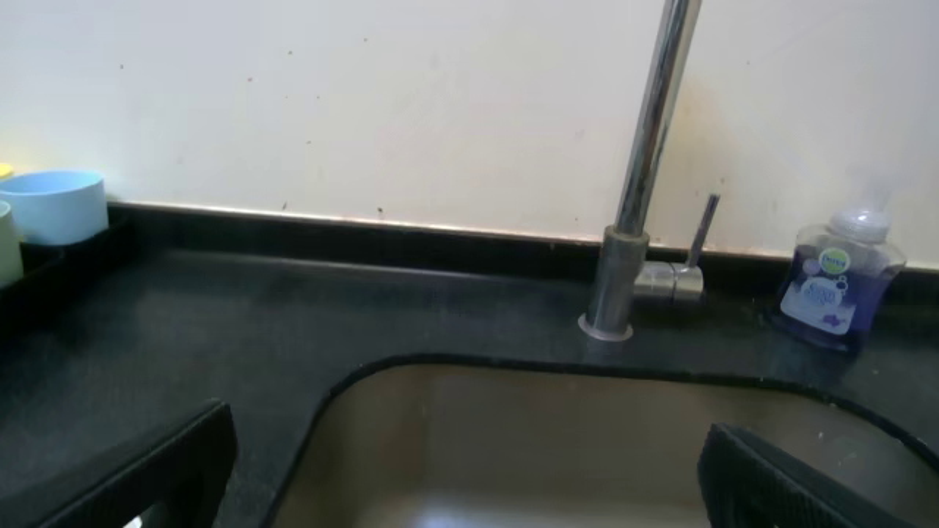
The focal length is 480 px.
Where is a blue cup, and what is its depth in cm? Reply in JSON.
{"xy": [56, 200], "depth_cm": 39.3}
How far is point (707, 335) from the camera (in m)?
0.420
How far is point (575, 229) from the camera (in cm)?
48.3
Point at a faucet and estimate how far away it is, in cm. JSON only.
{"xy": [631, 277], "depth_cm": 38.3}
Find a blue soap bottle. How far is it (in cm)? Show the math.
Position in the image: (848, 263)
Edge pixels: (806, 338), (871, 209)
Size in the image = √((871 - 806)² + (338 - 209)²) = 144 px
True size ≈ 11.9 cm
Distance = focal length · true size / size in the image = 480 · 11.9 / 144 = 39.7 cm
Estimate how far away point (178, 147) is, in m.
0.458
